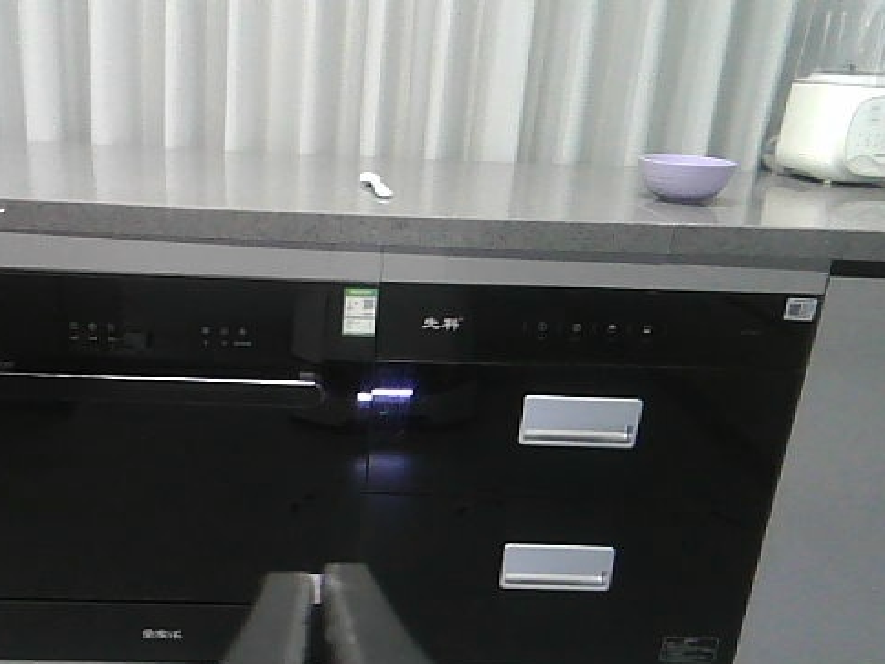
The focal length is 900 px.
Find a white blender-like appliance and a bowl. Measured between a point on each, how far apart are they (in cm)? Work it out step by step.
White blender-like appliance: pixel (849, 123), depth ≈ 151.1 cm
Bowl: pixel (679, 178), depth ≈ 127.1 cm
Gap in the image plane ≈ 40.7 cm
Depth gap = 151.1 - 127.1 = 24.0 cm
Total distance = √(gap in the image plane² + depth gap²) = √(40.7² + 24.0²) = 47.2 cm
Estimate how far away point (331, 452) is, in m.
1.268
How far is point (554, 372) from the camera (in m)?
1.229
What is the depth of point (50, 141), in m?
1.716
